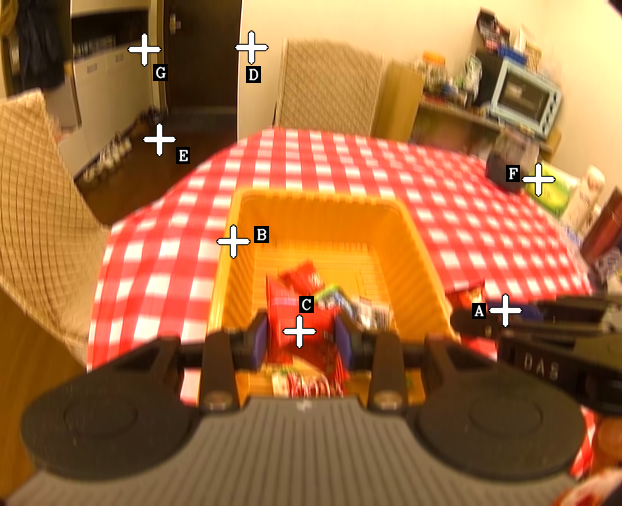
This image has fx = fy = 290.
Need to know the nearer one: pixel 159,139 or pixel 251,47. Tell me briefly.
The closer one is pixel 251,47.
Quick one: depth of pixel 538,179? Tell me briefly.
About 579 mm.
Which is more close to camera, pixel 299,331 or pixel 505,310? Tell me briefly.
Pixel 299,331 is nearer.
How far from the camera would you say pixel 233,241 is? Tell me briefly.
Roughly 273 mm.
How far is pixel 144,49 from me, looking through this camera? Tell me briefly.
That's 2029 mm.
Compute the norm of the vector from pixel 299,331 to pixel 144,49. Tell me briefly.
It comes to 3131 mm.
